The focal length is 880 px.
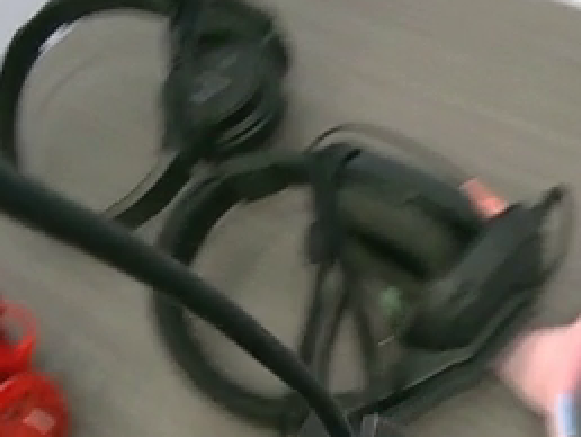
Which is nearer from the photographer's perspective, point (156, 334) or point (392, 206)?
point (392, 206)

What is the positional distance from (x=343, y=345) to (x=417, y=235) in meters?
0.076

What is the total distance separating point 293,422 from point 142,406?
0.091 m

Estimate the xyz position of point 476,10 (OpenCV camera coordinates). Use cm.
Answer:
(12.3, -13.6, 59.4)

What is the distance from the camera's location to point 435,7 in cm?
60.2

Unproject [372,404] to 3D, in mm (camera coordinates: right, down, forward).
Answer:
(36, 82, 380)

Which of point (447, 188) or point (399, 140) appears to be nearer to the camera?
point (447, 188)

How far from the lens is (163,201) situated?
19.81 inches

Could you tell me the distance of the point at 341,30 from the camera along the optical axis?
602mm

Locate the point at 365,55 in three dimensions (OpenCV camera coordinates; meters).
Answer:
(0.049, -0.104, 0.583)

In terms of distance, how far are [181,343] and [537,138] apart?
0.789ft

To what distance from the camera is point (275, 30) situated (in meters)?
0.523

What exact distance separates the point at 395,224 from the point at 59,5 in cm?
27.0

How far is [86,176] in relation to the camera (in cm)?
55.3

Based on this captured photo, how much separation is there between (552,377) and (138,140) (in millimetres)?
303

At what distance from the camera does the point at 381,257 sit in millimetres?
427

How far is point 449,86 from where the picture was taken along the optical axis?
1.808 ft

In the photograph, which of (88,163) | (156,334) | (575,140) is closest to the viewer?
(156,334)

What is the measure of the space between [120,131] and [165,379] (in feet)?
0.614

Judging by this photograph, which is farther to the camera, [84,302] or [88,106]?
[88,106]

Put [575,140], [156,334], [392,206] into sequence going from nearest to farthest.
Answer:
[392,206] → [156,334] → [575,140]

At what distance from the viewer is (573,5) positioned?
22.92 inches

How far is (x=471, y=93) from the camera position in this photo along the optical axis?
1.788ft
